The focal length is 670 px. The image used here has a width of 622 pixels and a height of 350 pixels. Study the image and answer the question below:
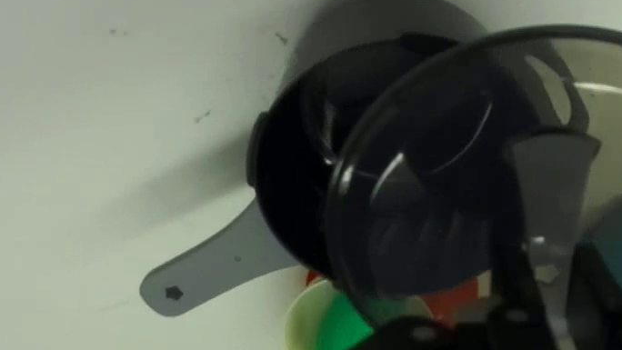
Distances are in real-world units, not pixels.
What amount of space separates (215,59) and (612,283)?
9.25 inches

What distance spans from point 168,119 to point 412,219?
0.19 meters

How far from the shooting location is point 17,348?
0.42 m

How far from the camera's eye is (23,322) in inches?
16.29

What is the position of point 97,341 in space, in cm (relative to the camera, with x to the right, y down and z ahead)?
(-12.3, 9.9, 41.4)

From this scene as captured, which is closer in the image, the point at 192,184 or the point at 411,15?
the point at 411,15

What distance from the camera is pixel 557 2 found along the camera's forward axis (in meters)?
0.30

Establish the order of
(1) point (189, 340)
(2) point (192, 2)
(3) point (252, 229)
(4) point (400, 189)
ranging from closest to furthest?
(4) point (400, 189) < (3) point (252, 229) < (2) point (192, 2) < (1) point (189, 340)

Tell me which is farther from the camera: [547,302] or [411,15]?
[411,15]

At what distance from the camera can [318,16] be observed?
31.3 cm

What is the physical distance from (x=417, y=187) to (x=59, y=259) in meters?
0.27

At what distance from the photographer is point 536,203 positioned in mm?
162

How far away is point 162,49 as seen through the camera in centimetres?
32.9

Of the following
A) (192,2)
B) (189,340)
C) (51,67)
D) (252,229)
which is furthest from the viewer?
(189,340)

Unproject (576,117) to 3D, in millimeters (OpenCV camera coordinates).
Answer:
(68, -15, 165)

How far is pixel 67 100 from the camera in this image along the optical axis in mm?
347

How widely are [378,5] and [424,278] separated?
13.9 centimetres

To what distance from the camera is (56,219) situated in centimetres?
37.9

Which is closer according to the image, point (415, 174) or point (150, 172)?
point (415, 174)

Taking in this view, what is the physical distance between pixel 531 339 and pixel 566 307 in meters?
0.06

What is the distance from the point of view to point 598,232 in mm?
172

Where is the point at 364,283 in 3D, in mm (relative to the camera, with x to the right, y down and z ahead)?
(15, 31, 189)

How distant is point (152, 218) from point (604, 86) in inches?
10.47
